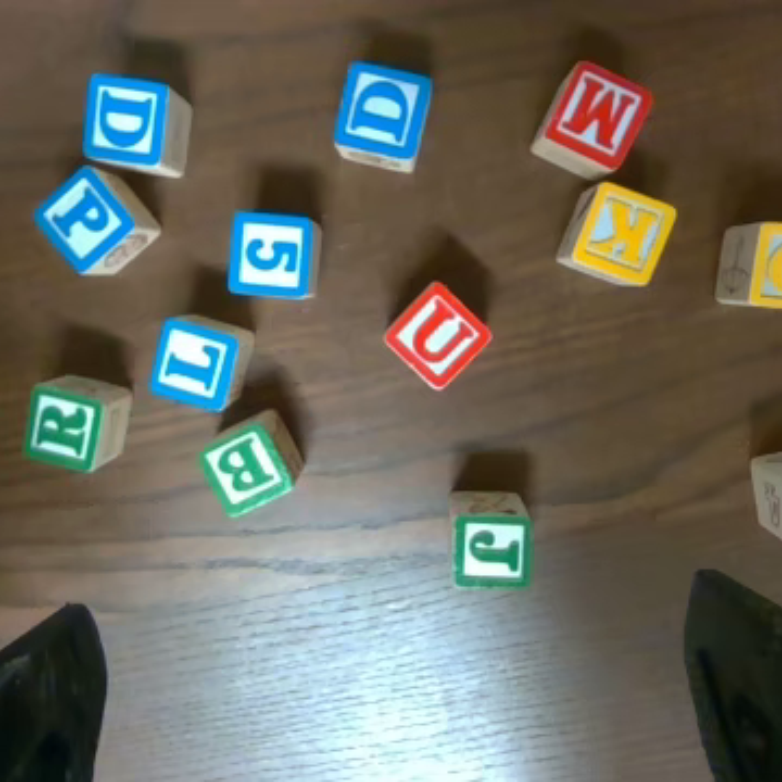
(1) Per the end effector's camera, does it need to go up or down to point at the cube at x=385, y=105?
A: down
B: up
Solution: B
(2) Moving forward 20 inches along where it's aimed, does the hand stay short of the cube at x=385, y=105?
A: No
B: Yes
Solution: A
